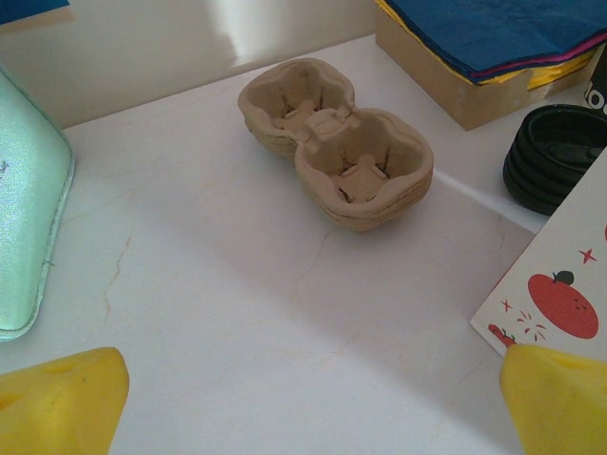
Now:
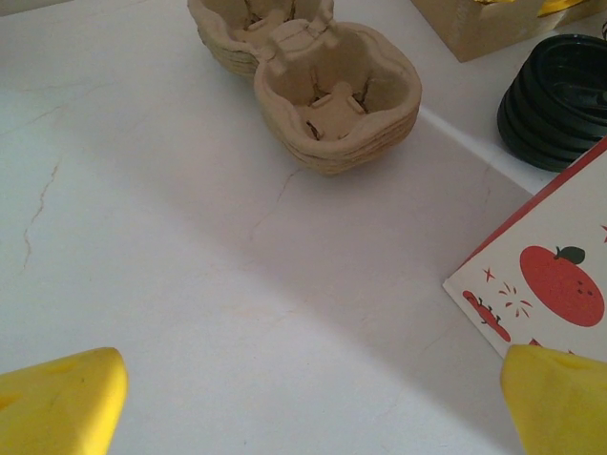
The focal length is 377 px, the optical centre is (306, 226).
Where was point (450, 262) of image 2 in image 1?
[474, 302]
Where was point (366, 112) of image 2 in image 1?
[388, 177]
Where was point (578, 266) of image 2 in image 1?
[571, 286]
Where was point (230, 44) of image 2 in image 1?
[273, 131]
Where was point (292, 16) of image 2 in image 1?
[320, 105]
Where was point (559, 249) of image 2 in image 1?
[555, 274]
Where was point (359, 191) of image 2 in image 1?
[387, 244]
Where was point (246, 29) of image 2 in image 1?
[283, 117]
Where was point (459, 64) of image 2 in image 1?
[465, 132]
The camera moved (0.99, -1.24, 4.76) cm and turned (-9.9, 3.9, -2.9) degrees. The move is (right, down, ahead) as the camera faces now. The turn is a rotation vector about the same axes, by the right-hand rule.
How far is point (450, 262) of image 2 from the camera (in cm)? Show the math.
Same point in image 1: (474, 302)
Lens distortion: small
Corrected for the turn = (474, 302) rotated by (9.9, -3.9, 2.9) degrees = (439, 242)
Disparity in y = 242 - 262 = -20 px
Pixels from centre = 242 - 226 = 16 px
Depth = (focal length * move down - pixels from centre * move ahead) / disparity = (377 * (-1.24) - 16 * 4.76) / (-20) = (-467.48 - 76.16) / (-20) = -543.64 / (-20) = 27.2 cm
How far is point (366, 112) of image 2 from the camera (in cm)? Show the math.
Same point in image 1: (388, 177)
Lens distortion: small
Corrected for the turn = (388, 177) rotated by (9.9, -3.9, 2.9) degrees = (368, 113)
Disparity in x = 368 - 366 = 2 px, too small to triangulate
Estimated depth ~ 30.1 cm
